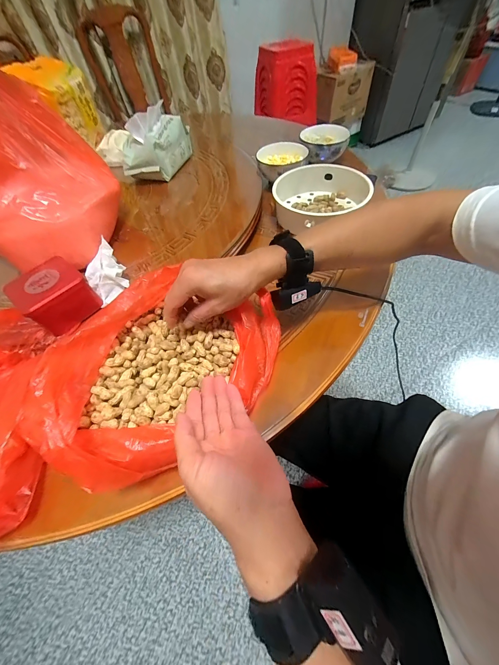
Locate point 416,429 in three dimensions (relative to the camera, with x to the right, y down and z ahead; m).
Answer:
(0.311, 0.182, 0.474)

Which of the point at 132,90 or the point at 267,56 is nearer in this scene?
the point at 267,56

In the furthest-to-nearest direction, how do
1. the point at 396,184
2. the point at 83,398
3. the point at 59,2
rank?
the point at 396,184 → the point at 59,2 → the point at 83,398

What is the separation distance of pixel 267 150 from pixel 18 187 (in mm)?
573

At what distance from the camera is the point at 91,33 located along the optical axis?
1.393m

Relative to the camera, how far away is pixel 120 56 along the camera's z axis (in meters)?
1.509

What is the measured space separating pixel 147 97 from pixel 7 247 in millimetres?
1925

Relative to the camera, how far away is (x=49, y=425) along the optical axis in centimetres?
23.4

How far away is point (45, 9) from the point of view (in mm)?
1274

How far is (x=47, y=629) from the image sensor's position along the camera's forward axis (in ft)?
2.622

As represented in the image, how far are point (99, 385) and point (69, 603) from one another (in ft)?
3.357

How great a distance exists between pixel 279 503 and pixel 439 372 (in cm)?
127.2

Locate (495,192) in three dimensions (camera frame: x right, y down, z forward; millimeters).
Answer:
(261, -149, 270)

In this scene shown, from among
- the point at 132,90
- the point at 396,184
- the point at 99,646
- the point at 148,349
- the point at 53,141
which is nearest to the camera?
the point at 148,349

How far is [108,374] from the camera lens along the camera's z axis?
0.344 m

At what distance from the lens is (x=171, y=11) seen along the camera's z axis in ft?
4.809

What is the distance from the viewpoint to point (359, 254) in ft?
1.106

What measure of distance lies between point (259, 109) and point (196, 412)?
2.239 m

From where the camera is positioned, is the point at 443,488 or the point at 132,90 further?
the point at 132,90

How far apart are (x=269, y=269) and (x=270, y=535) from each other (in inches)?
10.39

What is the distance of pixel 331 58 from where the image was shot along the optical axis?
1.910m

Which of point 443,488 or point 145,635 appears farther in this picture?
point 145,635

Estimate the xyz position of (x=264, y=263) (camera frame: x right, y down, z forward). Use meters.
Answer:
(0.019, -0.086, 0.320)
